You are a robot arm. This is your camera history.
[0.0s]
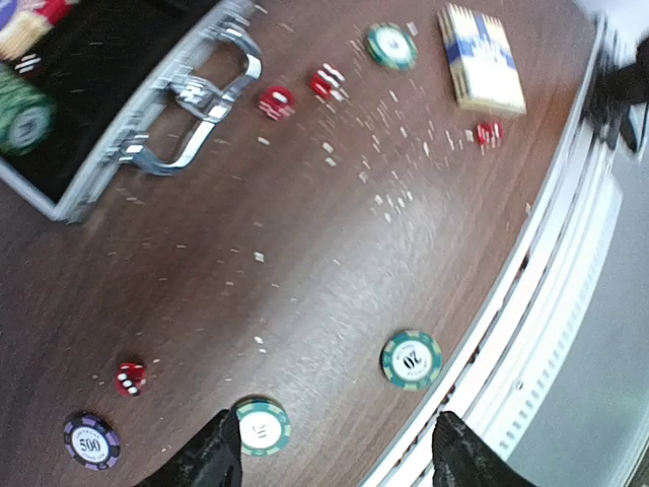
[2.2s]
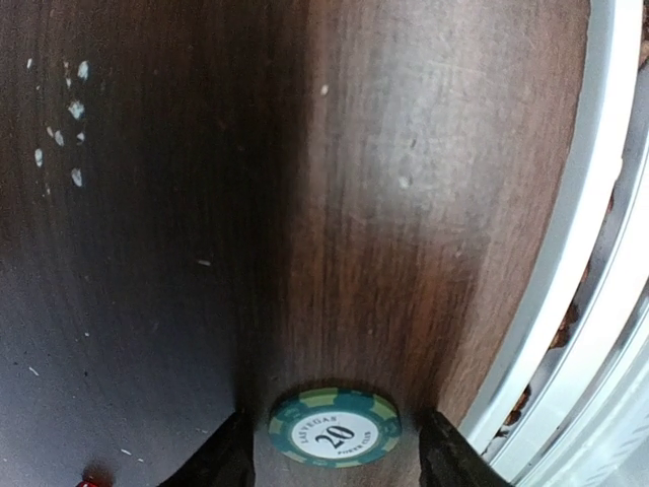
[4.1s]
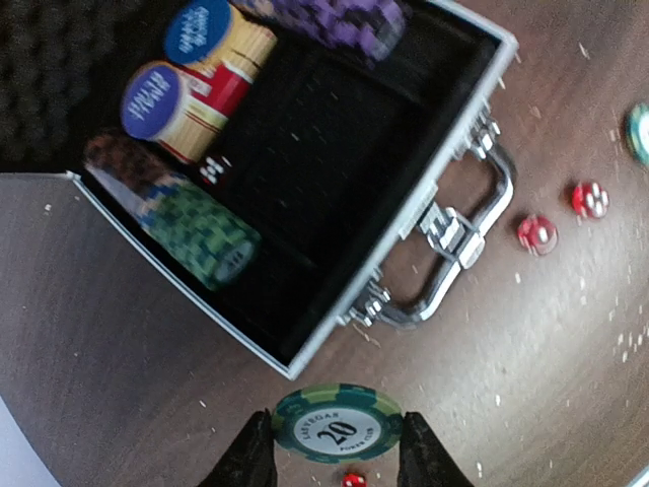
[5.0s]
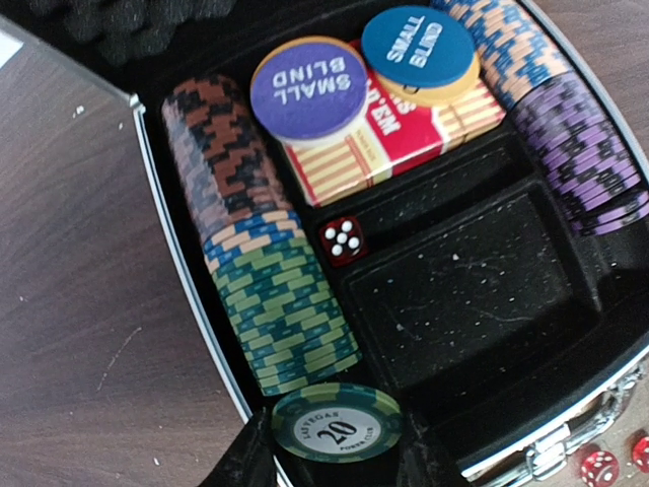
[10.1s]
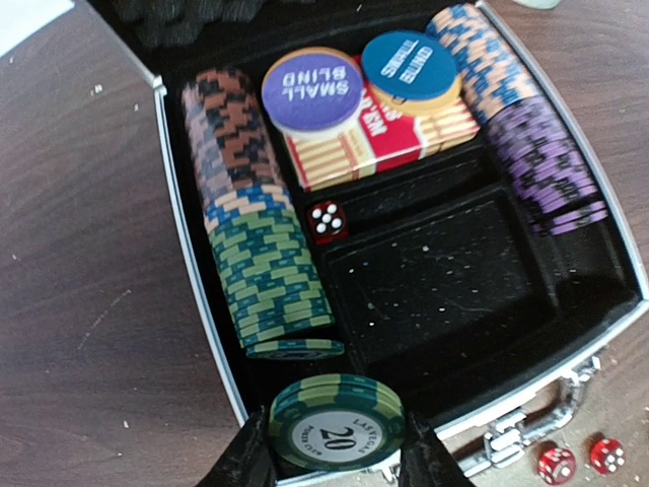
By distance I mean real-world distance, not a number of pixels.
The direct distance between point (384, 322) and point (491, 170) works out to 9.3 cm.
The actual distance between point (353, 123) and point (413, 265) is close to 7.2 cm.
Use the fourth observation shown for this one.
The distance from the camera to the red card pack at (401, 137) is 12.7 cm.
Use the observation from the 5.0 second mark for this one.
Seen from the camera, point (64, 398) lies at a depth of 16.0 cm.
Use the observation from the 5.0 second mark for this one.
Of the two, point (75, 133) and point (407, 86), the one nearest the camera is point (407, 86).
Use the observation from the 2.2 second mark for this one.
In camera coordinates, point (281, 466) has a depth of 10.6 cm.
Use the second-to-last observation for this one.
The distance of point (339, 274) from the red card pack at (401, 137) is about 5.9 cm.
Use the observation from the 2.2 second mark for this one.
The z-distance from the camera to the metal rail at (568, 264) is 6.9 cm.
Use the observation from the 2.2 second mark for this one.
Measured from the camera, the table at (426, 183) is 6.2 cm away.
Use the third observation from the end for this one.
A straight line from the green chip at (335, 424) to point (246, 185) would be 14.5 cm long.
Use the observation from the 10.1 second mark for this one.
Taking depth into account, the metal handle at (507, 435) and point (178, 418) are 16.2 cm apart.
